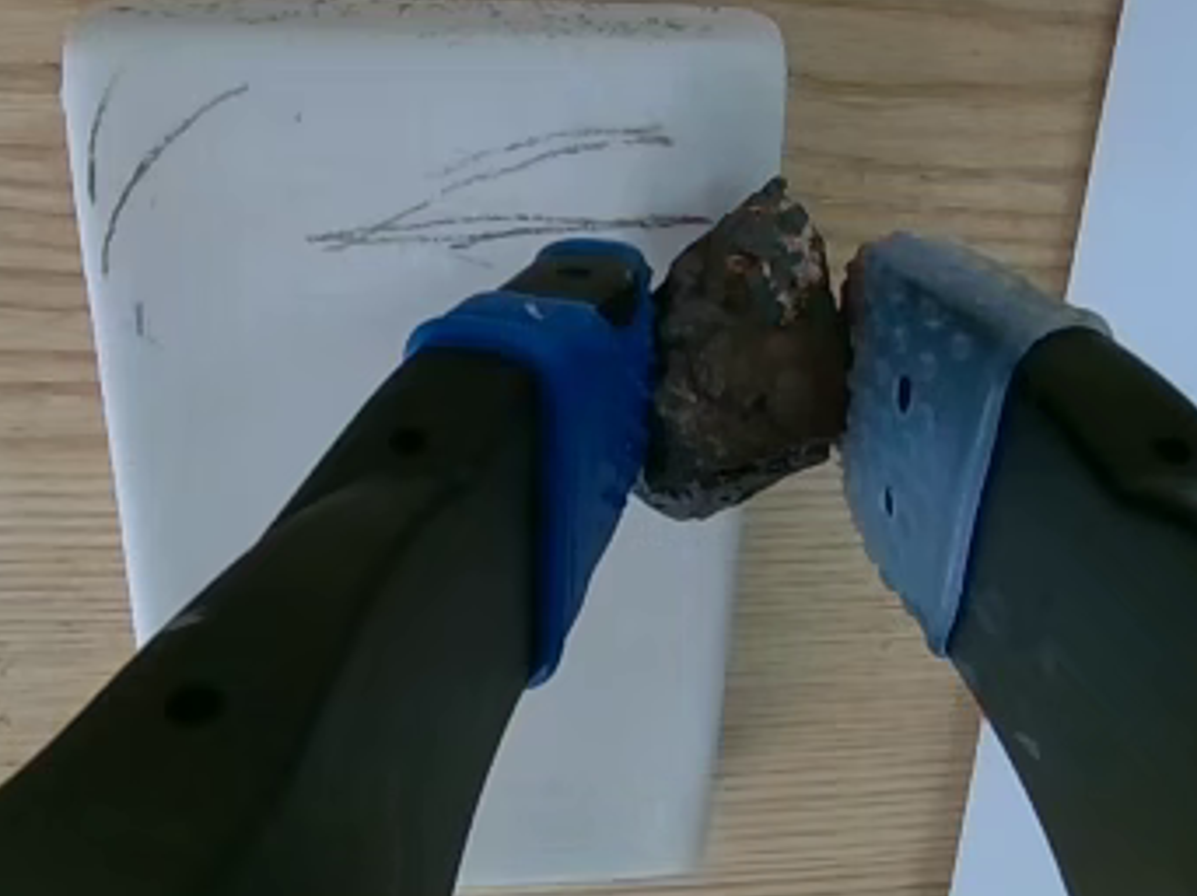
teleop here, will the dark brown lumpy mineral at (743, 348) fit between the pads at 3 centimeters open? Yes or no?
Yes
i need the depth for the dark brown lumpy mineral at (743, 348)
13.4 centimeters
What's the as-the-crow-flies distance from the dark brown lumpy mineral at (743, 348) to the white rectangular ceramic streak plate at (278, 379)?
4.4 centimeters
